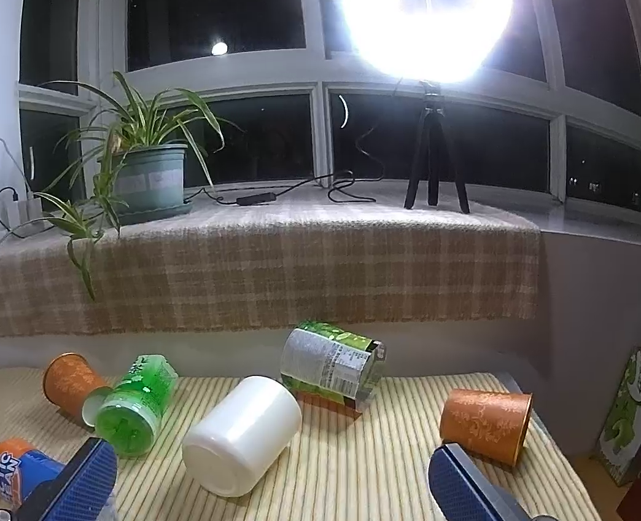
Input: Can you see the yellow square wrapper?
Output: No
Input: Where in the image do you see a green cup, and how far from the camera (in inches)?
Output: (135, 414), 11.5in
